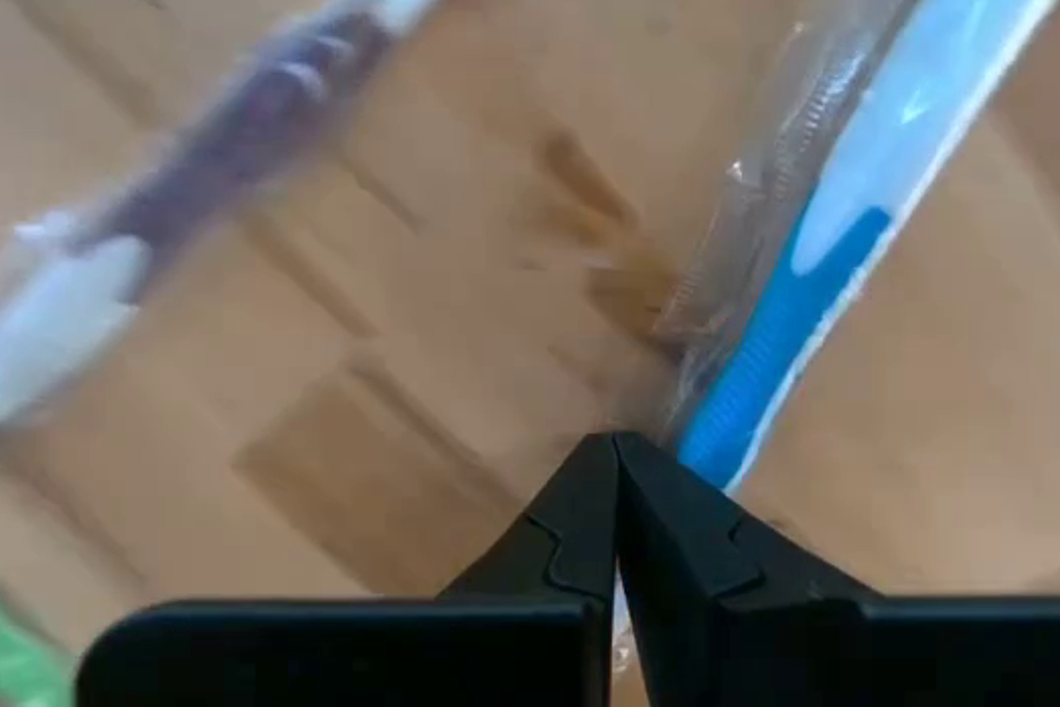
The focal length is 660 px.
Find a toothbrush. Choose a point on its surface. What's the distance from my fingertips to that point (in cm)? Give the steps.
Where the fingertips would meet: at (624, 453), depth ≈ 10.9 cm
Toothbrush: at (977, 15), depth ≈ 7.7 cm
Ahead = object depth - fingertip depth = 7.7 - 10.9 = -3.2 cm
Right of the fingertips ≈ 3.9 cm
Down from the fingertips ≈ -5.7 cm
Straight-line distance = √(ahead² + right² + down²) = √((-3.2)² + 3.9² + (-5.7)²) = 7.6 cm
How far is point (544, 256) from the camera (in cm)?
9.3
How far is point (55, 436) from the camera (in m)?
0.114
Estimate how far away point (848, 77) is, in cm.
8.1
